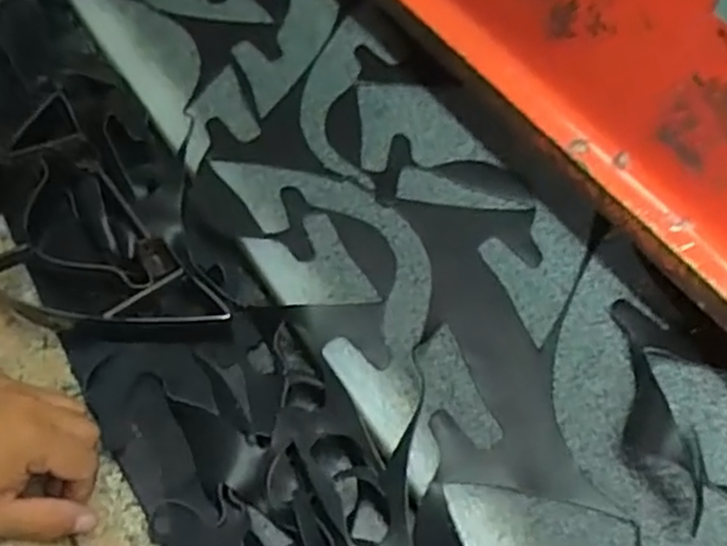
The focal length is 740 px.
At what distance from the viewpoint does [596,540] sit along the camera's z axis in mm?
424

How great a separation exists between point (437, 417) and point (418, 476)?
0.128ft

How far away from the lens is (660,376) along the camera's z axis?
1.540 ft

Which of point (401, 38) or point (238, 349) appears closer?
point (238, 349)

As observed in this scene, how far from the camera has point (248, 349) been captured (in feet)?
1.709

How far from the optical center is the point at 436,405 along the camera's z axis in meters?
0.465

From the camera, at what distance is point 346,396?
473 millimetres

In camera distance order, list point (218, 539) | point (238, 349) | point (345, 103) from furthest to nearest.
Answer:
point (345, 103) → point (238, 349) → point (218, 539)

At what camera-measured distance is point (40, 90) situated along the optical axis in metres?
0.613

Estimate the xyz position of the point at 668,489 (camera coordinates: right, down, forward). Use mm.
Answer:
(179, 127, 436)

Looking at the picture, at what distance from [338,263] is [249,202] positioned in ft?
0.271

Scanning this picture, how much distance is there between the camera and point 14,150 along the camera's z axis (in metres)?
0.561

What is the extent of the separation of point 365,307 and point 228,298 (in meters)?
0.099

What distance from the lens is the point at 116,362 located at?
489 mm

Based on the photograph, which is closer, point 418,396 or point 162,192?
point 418,396

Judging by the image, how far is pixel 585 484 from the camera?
44.1cm

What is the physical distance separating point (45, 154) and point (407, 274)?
284 millimetres

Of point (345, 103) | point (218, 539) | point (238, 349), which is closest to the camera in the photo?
point (218, 539)

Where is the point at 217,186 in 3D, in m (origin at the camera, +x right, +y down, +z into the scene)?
(-0.110, -0.065, 0.559)

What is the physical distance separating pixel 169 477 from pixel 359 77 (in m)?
0.339

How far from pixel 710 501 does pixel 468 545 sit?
5.63 inches

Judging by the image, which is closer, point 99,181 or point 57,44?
point 99,181

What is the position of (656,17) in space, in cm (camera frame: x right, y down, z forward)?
(16.1, -14.0, 40.7)
